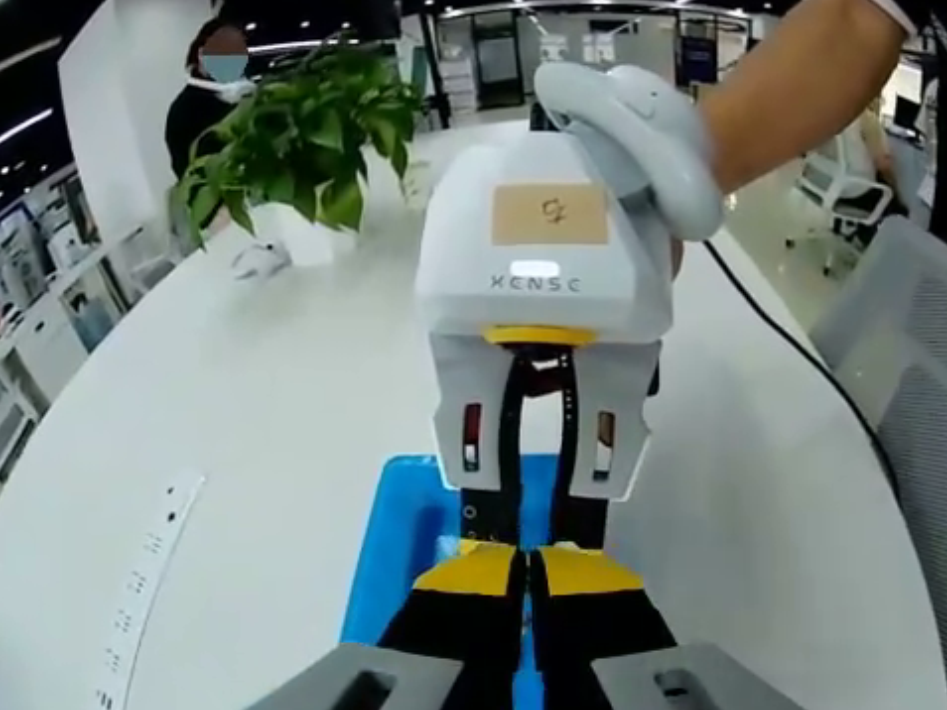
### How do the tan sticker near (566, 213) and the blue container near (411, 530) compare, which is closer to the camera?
The tan sticker

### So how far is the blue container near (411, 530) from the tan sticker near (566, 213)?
0.22 m

